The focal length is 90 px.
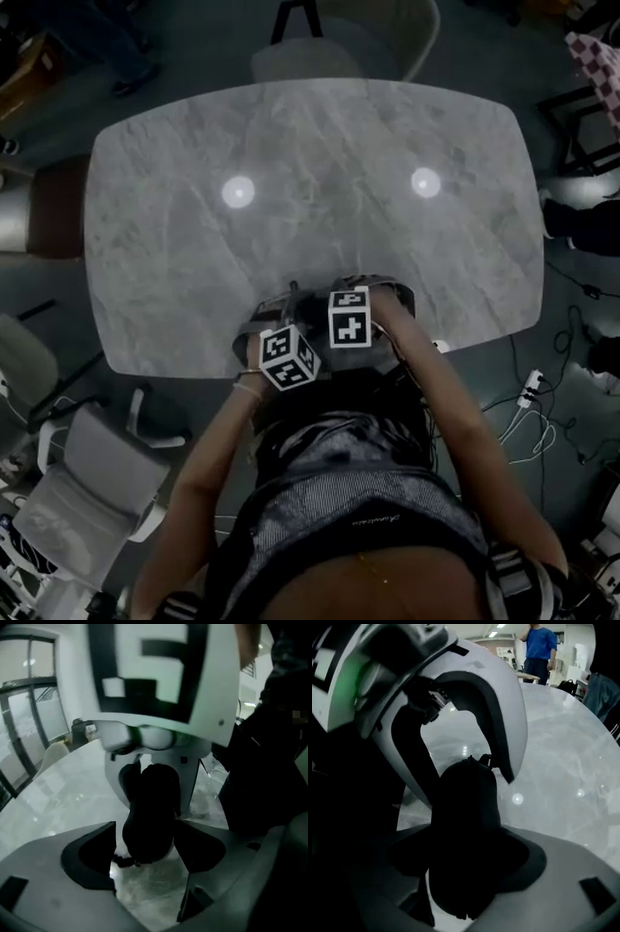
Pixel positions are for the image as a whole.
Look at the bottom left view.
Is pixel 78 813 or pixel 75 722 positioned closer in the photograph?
pixel 78 813

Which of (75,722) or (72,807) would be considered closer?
(72,807)

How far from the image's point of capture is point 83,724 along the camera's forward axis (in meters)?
1.68

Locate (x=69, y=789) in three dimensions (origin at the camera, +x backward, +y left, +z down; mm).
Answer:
(-177, 217, 31)

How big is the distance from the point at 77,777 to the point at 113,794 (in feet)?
0.49

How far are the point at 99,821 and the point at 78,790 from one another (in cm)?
11.4

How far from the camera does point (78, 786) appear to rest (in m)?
0.19

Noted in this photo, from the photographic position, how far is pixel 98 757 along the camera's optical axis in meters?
0.31

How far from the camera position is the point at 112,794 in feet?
0.58

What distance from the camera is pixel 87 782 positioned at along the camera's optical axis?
7.95 inches

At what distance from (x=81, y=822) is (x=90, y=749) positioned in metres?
0.41

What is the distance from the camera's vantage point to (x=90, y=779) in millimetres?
211

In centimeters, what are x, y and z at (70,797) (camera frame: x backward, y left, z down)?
(-15.9, 19.4, 4.7)

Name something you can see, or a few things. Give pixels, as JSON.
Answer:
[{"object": "black glasses case", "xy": [151, 804]}]

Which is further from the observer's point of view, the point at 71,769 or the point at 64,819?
the point at 71,769

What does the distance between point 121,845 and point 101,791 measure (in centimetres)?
12.2

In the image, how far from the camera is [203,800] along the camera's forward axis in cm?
17.9

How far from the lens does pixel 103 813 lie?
0.14m
